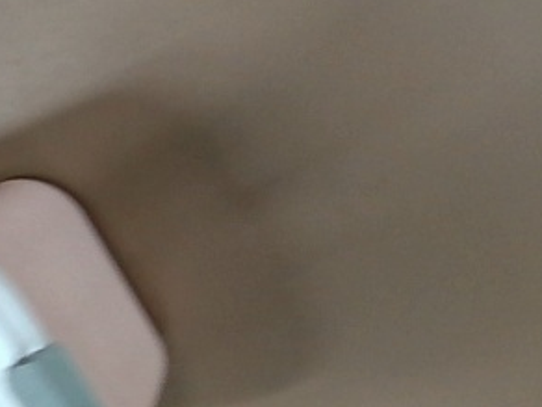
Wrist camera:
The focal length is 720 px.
Tell me the distance from the viewpoint to the surface at (x=489, y=337). Answer in centimetres.
49.1

how far behind the surface at (x=13, y=39), depth-wise, is the surface at (x=322, y=361) in centimetres?
7.5

How far away does the surface at (x=312, y=378) sit from the point where this was shot in centimetres?
53.1

